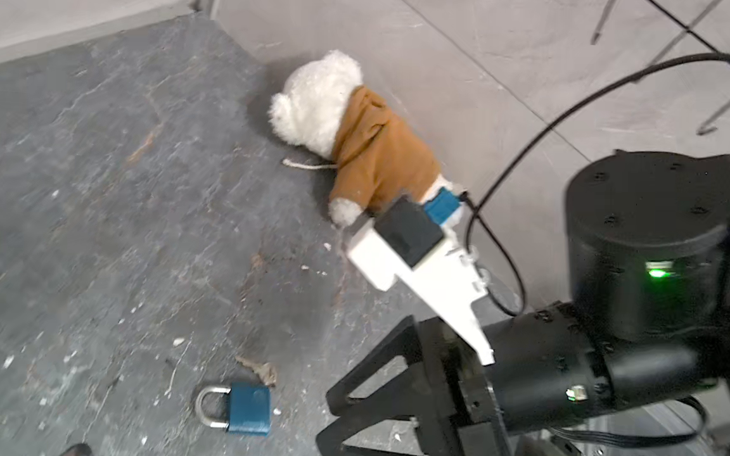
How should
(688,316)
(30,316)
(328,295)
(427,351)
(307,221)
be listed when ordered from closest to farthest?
(688,316), (427,351), (30,316), (328,295), (307,221)

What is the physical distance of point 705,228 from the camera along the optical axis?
18.8 cm

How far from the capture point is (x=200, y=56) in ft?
1.898

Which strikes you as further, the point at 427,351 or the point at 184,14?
the point at 184,14

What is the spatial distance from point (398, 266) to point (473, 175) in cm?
45.6

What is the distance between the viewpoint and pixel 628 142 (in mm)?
558

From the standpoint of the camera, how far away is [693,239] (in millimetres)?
186

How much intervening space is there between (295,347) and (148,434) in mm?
150

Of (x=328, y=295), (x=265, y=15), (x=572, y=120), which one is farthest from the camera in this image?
(x=265, y=15)

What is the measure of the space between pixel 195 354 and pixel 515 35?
499 millimetres

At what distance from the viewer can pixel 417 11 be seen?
0.578m

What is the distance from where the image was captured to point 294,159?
56.2 centimetres

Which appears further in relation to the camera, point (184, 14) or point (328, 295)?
point (184, 14)

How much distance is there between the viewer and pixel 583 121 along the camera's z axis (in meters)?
0.565

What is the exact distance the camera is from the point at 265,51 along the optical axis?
671mm

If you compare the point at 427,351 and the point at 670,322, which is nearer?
the point at 670,322

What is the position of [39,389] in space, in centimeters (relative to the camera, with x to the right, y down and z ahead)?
(-23.9, 11.1, 28.3)

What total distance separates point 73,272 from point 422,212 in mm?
304

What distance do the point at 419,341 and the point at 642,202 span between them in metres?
0.130

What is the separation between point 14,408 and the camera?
269mm

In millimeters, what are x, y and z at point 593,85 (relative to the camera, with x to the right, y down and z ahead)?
(263, -156, 541)

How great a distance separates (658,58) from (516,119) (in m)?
0.151

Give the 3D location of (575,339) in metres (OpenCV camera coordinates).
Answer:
(0.108, 0.055, 0.240)
